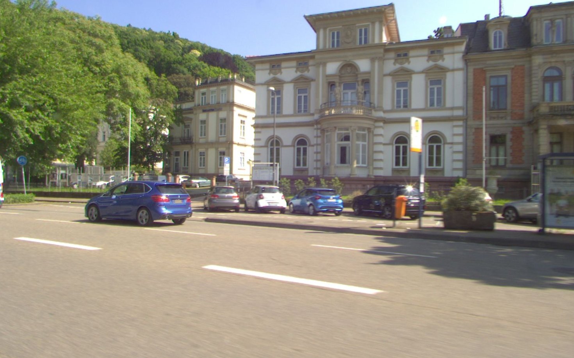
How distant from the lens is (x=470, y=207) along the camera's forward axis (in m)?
12.3

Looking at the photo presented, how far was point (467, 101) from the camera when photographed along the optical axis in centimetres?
2837

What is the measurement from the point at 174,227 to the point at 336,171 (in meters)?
17.9

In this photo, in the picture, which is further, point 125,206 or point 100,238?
point 125,206

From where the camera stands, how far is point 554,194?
11513 mm

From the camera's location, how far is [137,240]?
963cm

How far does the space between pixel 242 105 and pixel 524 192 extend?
35.6 meters

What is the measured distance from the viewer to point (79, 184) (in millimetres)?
33989

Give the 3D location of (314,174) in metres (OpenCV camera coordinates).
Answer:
(2.30, -0.39, 31.39)

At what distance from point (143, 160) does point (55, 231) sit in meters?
51.3

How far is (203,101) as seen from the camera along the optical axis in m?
54.3

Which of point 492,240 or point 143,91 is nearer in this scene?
point 492,240

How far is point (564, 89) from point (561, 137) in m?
3.18

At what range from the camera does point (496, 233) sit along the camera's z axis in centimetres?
1180

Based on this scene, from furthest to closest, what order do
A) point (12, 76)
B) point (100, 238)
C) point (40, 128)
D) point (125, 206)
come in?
point (12, 76)
point (40, 128)
point (125, 206)
point (100, 238)

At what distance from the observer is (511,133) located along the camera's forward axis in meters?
27.2

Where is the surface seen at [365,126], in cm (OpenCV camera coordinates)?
(590, -379, 2878)

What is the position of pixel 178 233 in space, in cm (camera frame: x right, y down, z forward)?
(-314, 152, 1120)

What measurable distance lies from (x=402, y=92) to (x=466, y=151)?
21.3 feet

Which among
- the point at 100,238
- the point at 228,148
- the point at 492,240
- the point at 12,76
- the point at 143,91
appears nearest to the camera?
the point at 100,238

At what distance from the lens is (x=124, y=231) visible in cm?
1137

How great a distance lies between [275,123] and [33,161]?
18.4 metres
